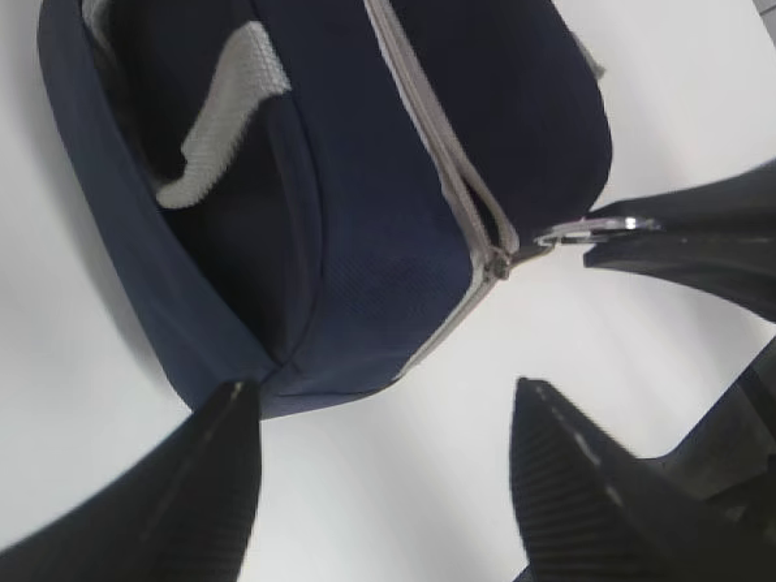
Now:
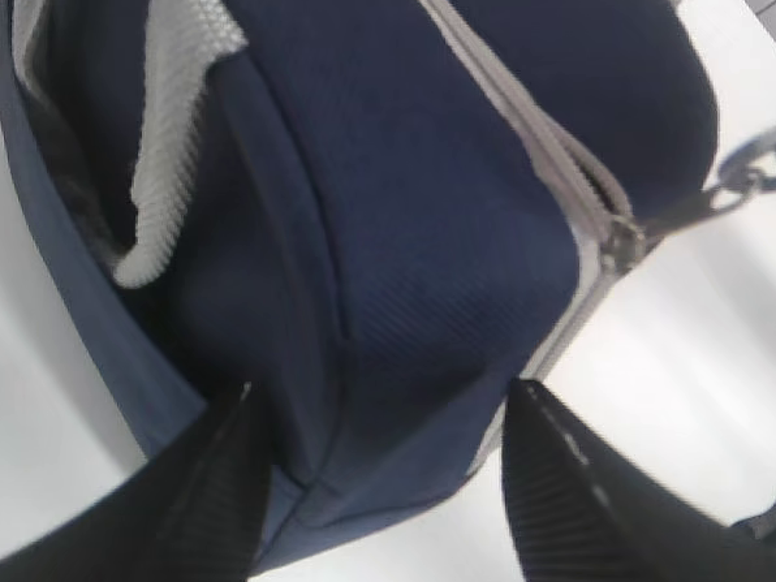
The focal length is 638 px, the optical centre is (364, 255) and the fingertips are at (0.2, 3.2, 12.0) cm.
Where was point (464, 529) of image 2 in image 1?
[384, 418]
